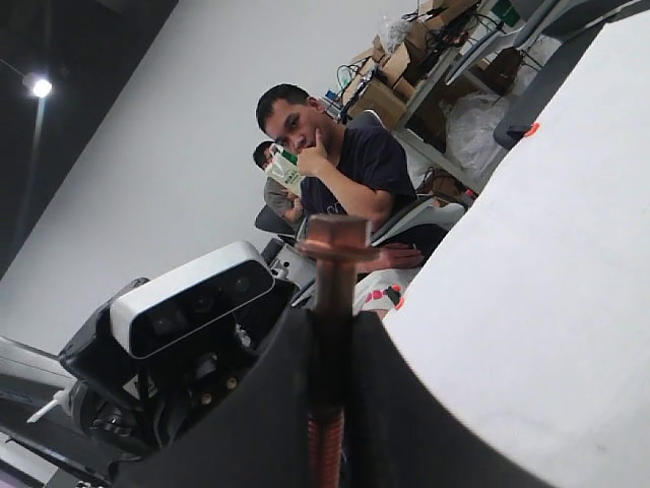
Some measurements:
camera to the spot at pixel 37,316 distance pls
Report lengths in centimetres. The camera is 374.3 cm from the spot at pixel 37,316.
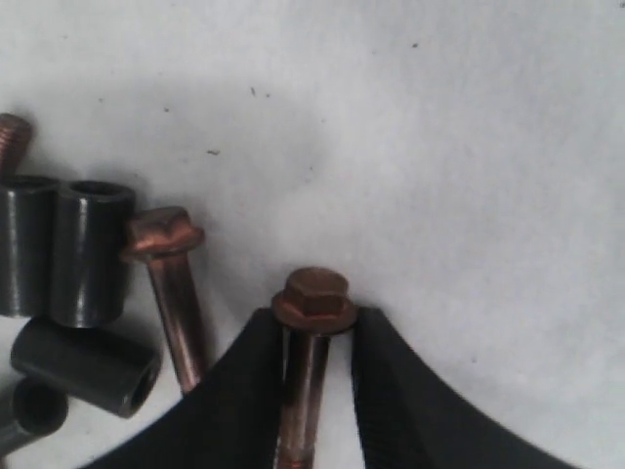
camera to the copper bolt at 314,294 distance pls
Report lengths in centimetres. The camera is 10.6 cm from the copper bolt at 314,294.
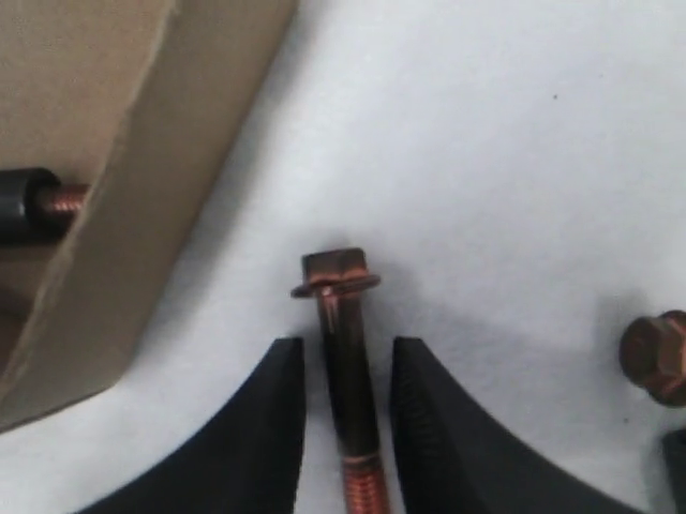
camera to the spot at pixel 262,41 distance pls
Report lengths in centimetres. The camera is 12.3 cm from the spot at pixel 262,41.
